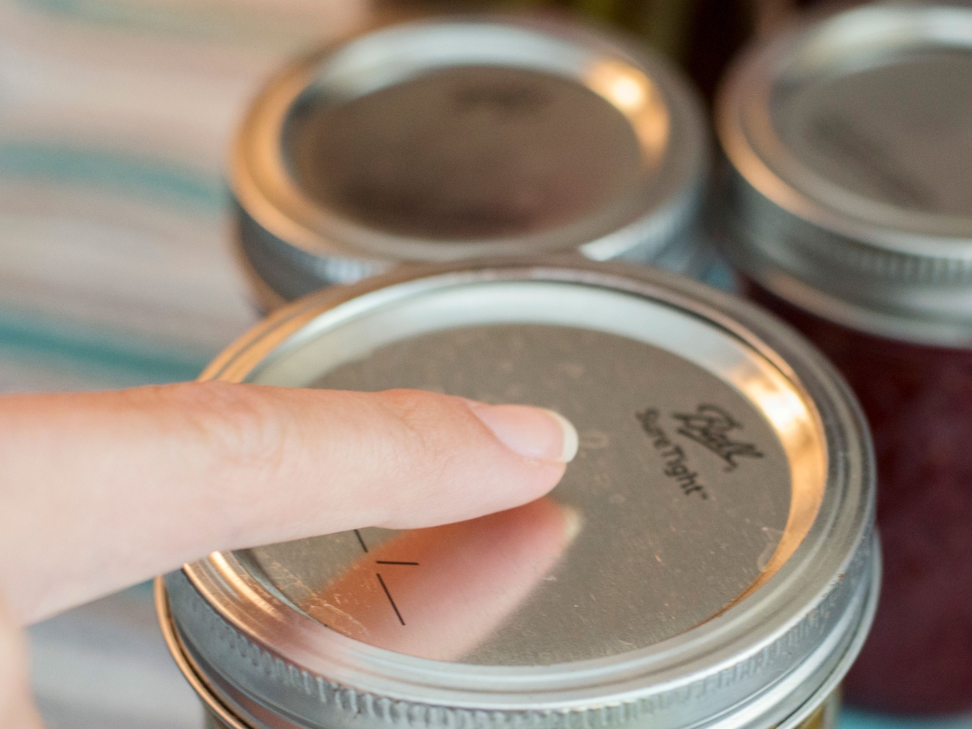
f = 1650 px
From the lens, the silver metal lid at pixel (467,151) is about 25 centimetres away.
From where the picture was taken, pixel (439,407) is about 17 centimetres away.
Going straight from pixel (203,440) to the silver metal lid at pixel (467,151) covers 10 centimetres.
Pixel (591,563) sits 18 centimetres from the camera.
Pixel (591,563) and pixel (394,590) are 2 centimetres apart.
